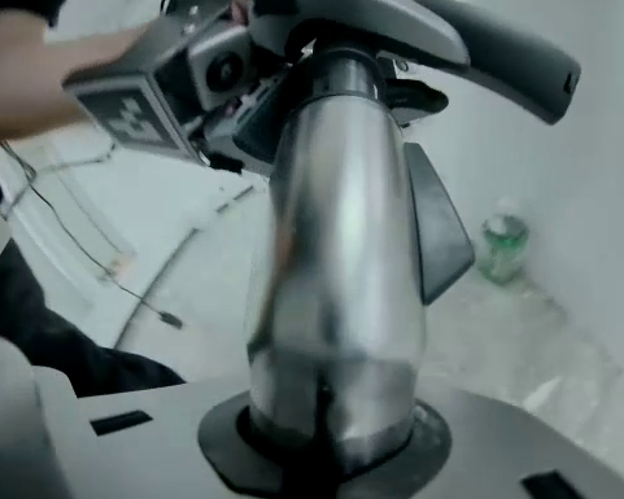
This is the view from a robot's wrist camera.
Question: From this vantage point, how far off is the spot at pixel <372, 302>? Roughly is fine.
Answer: 5 centimetres or so.

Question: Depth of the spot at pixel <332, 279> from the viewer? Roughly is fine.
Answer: 5 centimetres.

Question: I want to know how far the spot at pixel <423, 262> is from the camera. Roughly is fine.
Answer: Roughly 6 centimetres.

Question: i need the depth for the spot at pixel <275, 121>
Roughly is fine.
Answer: Approximately 10 centimetres.

